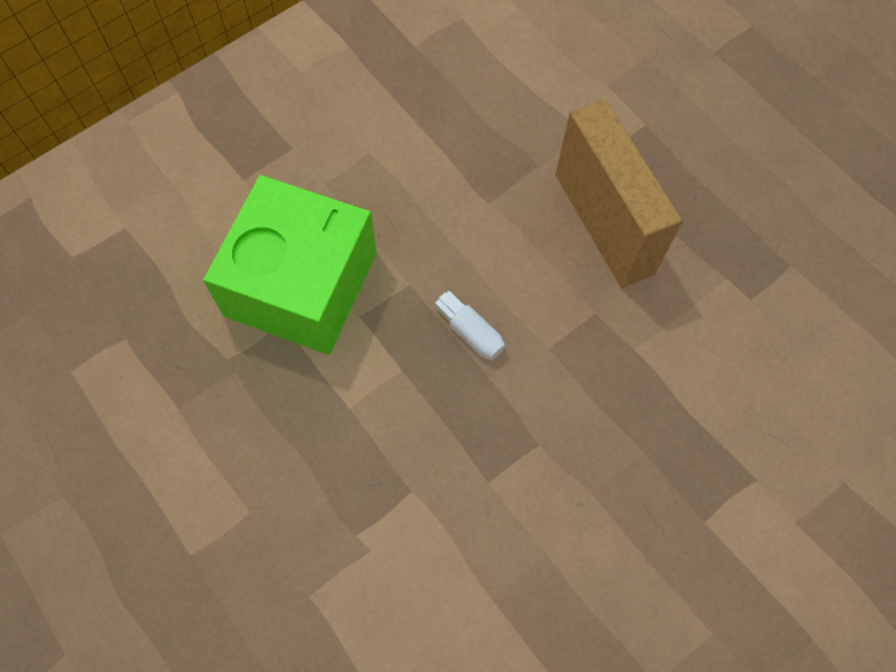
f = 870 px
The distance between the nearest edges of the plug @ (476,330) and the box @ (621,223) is 0.083 m.
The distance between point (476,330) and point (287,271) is 0.115 m.
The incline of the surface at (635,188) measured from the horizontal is 0°.
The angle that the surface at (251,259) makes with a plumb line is 90°.
